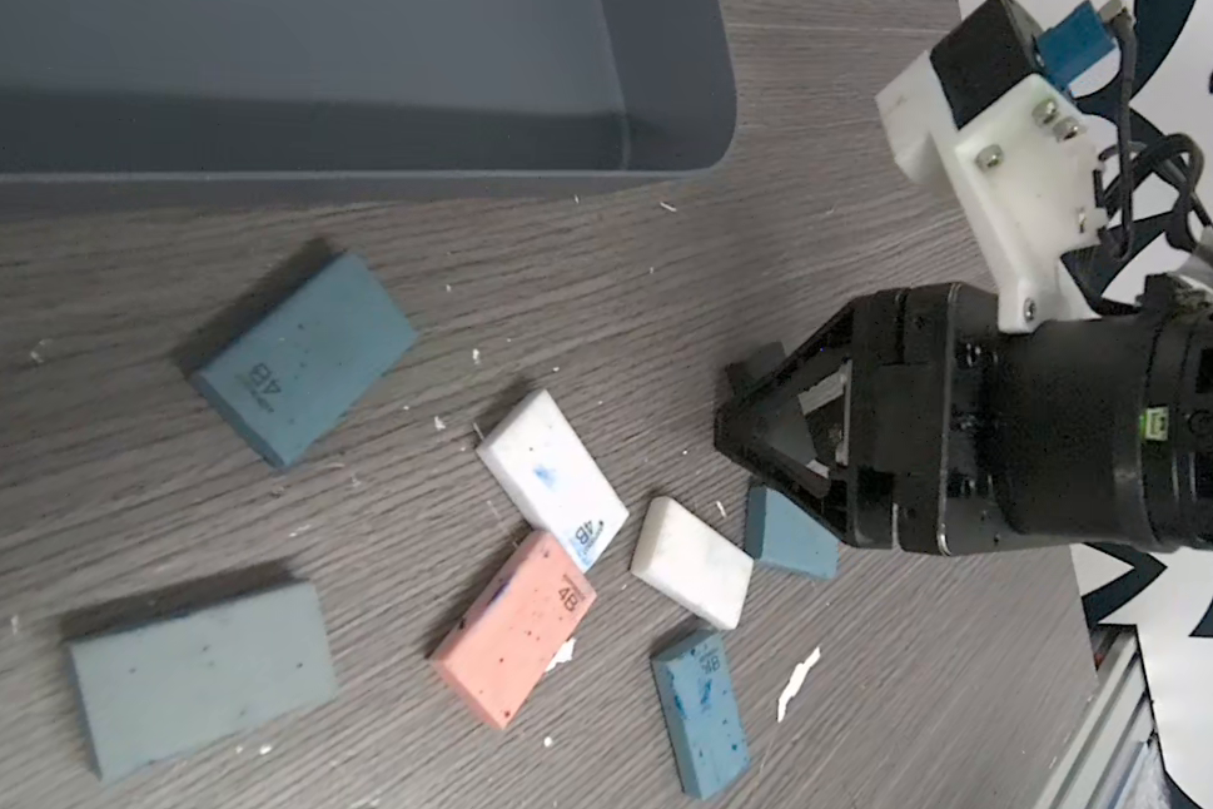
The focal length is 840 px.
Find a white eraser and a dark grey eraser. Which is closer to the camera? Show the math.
White eraser: at (533, 451), depth ≈ 23.0 cm
Dark grey eraser: at (183, 680), depth ≈ 16.4 cm
Depths: 16.4 < 23.0
Closer to the camera: dark grey eraser
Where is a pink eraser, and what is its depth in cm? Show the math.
Location: (491, 660)
Opposite edges: (464, 699), (570, 557)
Apparent size = √((570 - 464)² + (699 - 557)²) = 177 px
Real size ≈ 4.6 cm
Depth = focal length × real size / apparent size = 840 × 4.6 / 177 = 21.8 cm
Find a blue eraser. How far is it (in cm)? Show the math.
Location: (299, 367)
Opposite edges: (233, 427), (390, 298)
Apparent size = √((390 - 233)² + (427 - 298)²) = 203 px
Real size ≈ 4.6 cm
Depth = focal length × real size / apparent size = 840 × 4.6 / 203 = 19.0 cm
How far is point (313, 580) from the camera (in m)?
0.193
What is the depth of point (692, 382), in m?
0.294
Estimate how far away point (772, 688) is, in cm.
31.2
